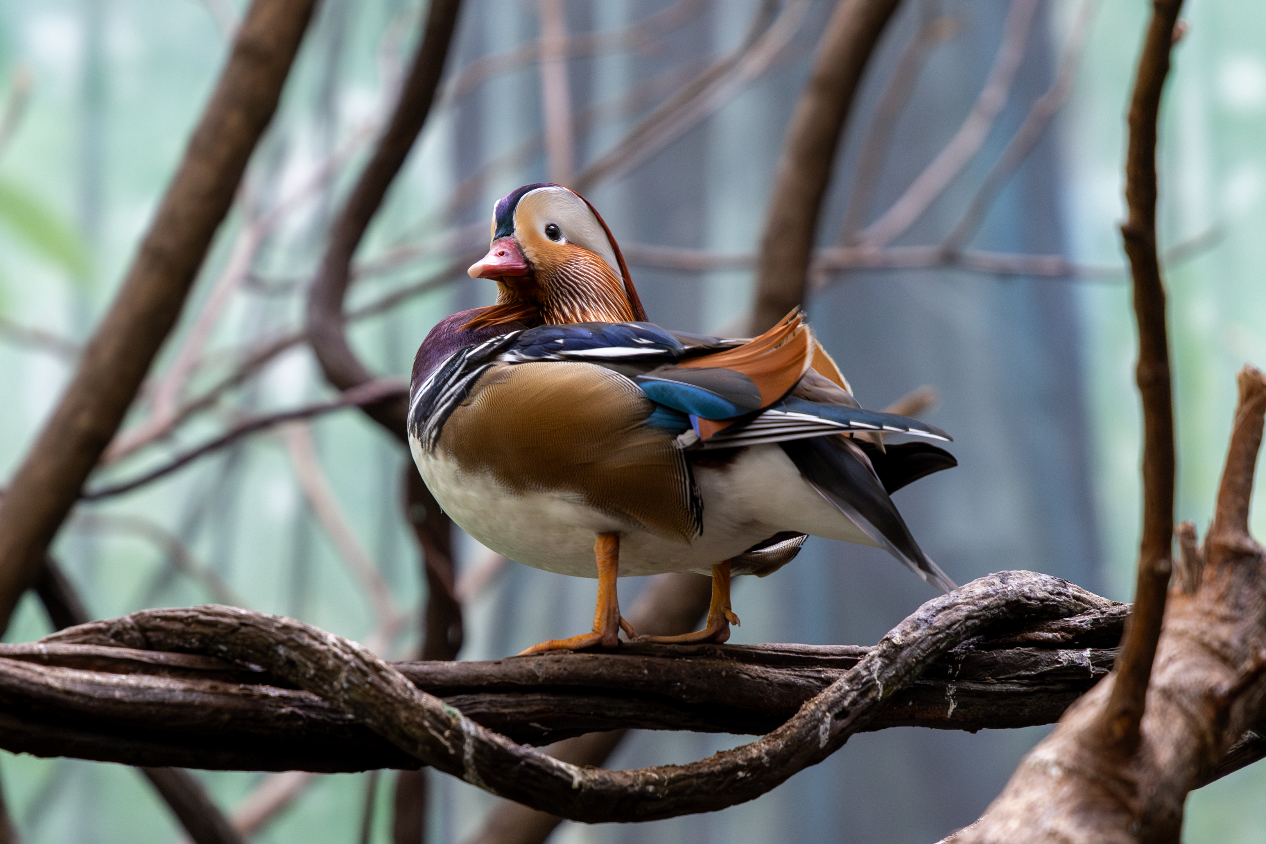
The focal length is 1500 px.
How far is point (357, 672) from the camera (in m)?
0.716
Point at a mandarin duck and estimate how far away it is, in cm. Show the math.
Pixel: (643, 426)
Edges: (423, 343), (951, 582)
Apparent size = √((951 − 423)² + (582 − 343)²) = 580 px
Physical size ≈ 33.0 cm
Depth = focal length × physical size ÷ apparent size = 1500 × 33.0 ÷ 580 = 85.3 cm
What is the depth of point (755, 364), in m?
0.834
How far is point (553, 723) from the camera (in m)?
0.799
